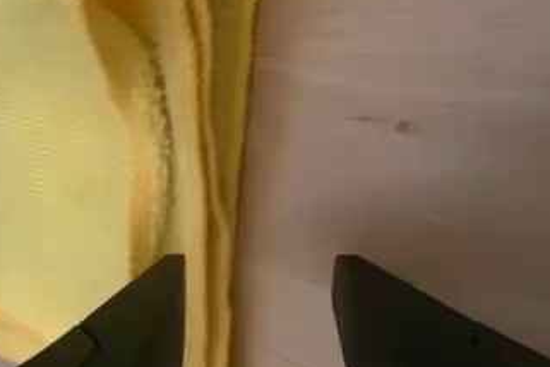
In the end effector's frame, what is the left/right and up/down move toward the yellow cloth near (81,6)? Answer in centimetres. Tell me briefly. 3.8 centimetres left and 4.9 centimetres up.
